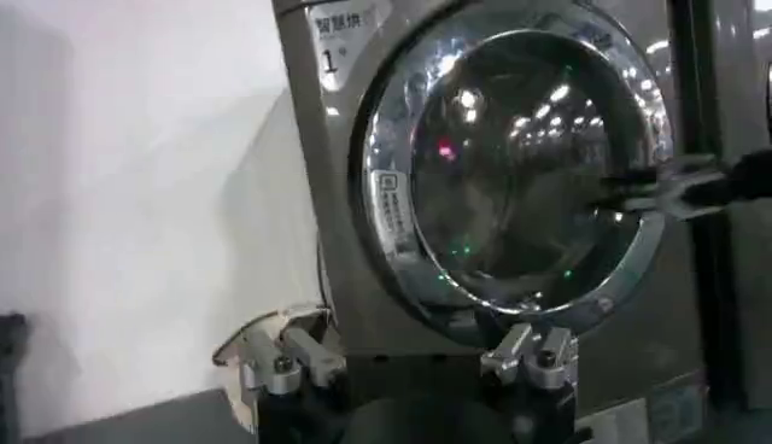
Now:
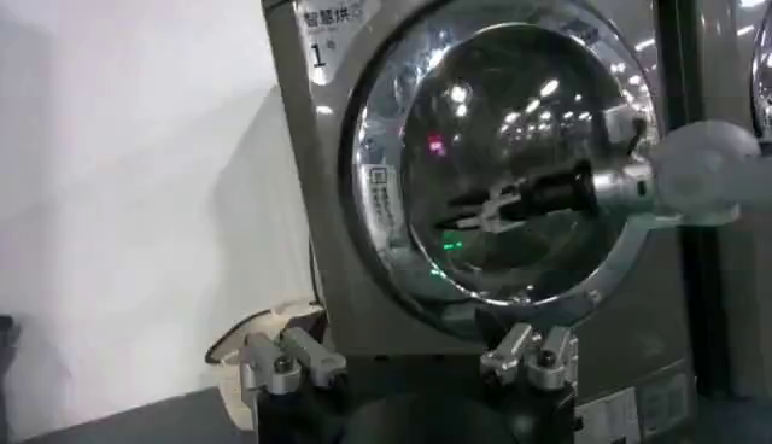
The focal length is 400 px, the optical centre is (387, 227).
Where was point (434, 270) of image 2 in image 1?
[442, 276]
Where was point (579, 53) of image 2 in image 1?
[590, 59]
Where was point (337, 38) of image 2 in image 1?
[348, 43]
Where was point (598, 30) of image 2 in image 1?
[610, 35]
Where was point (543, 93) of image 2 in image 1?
[553, 98]
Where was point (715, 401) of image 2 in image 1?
[727, 413]
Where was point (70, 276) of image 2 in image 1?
[82, 276]
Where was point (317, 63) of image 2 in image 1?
[329, 69]
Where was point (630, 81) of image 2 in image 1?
[641, 86]
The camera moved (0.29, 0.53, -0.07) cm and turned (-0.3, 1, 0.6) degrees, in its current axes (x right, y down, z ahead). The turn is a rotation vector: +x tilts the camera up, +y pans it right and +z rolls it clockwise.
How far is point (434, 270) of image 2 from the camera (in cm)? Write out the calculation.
Match in image 1: (442, 276)
Lens distortion: small
Without the rotation = (442, 276) rotated by (0.3, -1, -0.6) degrees = (435, 273)
Shift in y = 273 - 270 = 3 px, too small to triangulate
Depth by eye ~ 60.1 cm
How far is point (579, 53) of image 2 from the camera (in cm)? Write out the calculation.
Match in image 1: (590, 59)
Lens distortion: small
Without the rotation = (590, 59) rotated by (0.3, -1, -0.6) degrees = (580, 56)
Shift in y = 56 - 53 = 3 px, too small to triangulate
Depth by eye ~ 64.1 cm
